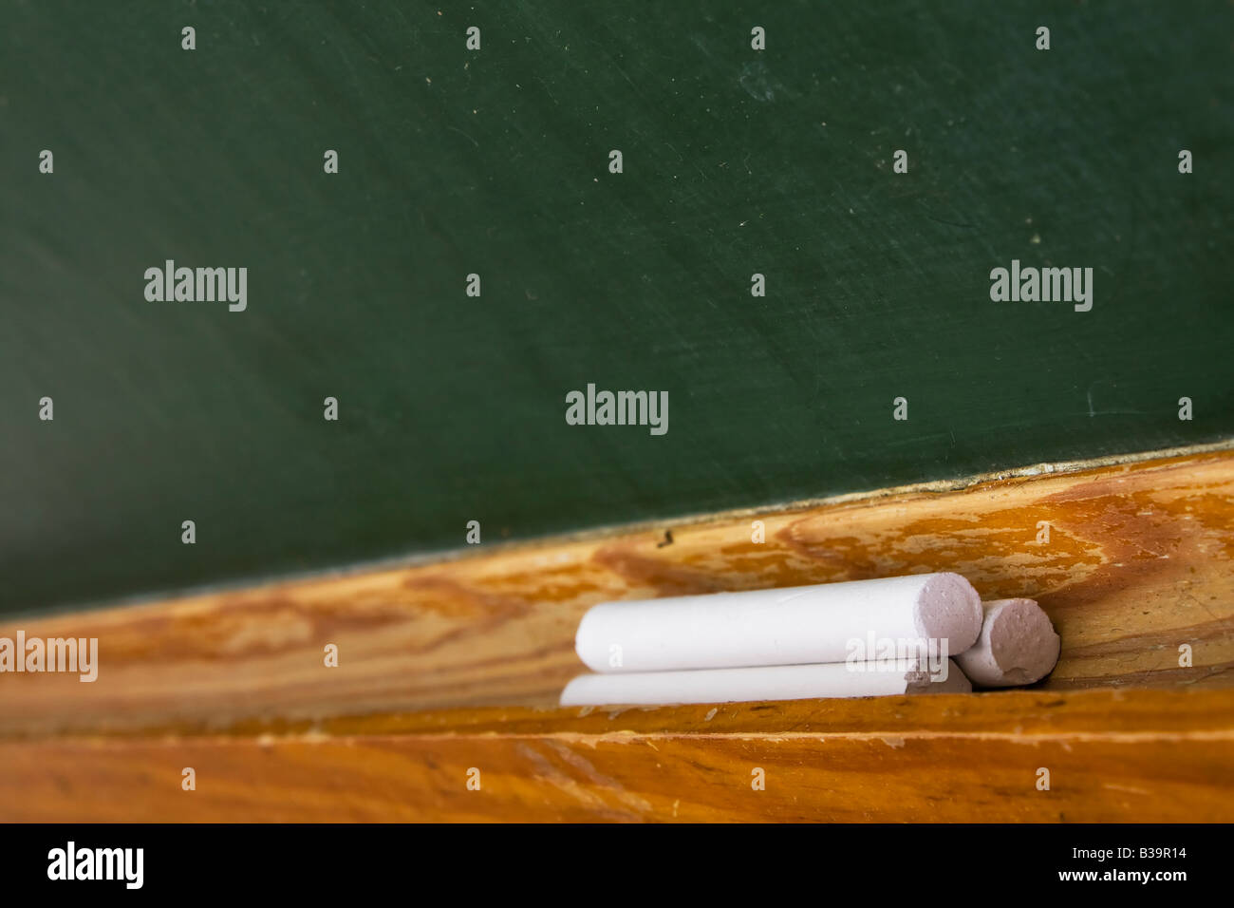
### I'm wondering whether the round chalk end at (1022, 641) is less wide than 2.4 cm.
Yes

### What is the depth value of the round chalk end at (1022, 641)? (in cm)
24.7 cm

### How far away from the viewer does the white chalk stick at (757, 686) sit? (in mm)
264 mm

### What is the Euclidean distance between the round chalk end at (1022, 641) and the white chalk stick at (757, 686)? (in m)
0.039 m

